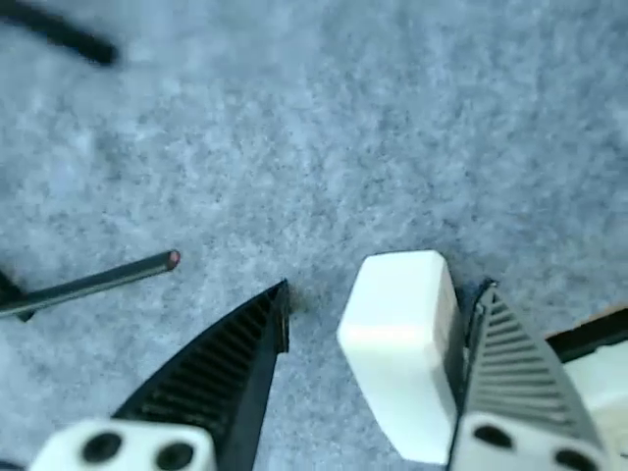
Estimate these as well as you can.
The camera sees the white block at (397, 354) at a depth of 94 millimetres.
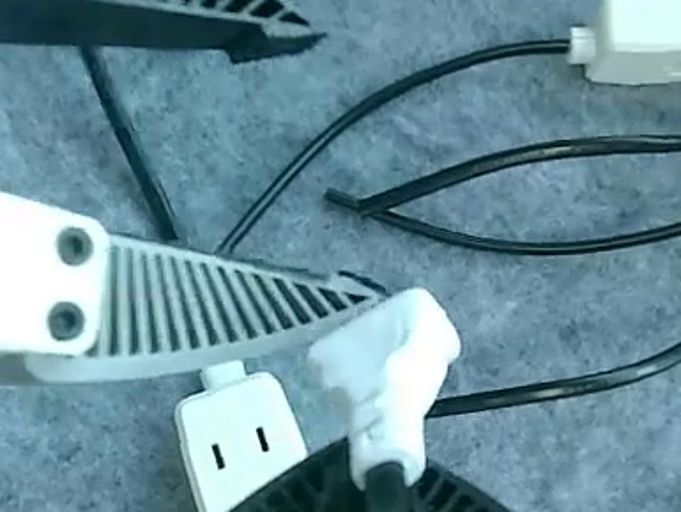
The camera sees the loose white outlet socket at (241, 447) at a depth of 207 millimetres.
